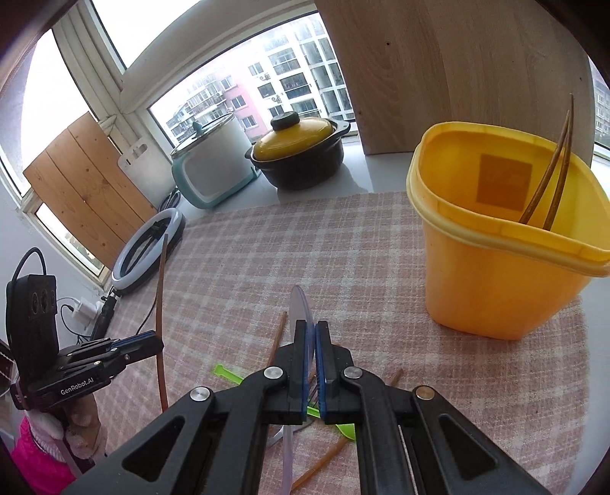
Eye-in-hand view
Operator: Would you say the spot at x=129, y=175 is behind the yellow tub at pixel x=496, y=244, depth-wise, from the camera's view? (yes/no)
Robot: yes
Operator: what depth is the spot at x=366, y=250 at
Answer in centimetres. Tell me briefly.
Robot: From where the picture was taken, the spot at x=366, y=250 is about 26.6 centimetres away.
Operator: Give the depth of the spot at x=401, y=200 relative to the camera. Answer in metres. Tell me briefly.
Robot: The spot at x=401, y=200 is at a depth of 0.294 metres.
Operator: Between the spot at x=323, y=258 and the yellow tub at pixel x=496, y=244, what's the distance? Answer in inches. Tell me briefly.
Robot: Between the spot at x=323, y=258 and the yellow tub at pixel x=496, y=244, the distance is 8.5 inches.
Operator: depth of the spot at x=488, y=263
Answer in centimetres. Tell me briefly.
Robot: The camera sees the spot at x=488, y=263 at a depth of 8.9 centimetres.
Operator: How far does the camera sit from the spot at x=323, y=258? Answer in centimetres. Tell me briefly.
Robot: From the viewpoint of this photo, the spot at x=323, y=258 is 28.3 centimetres away.
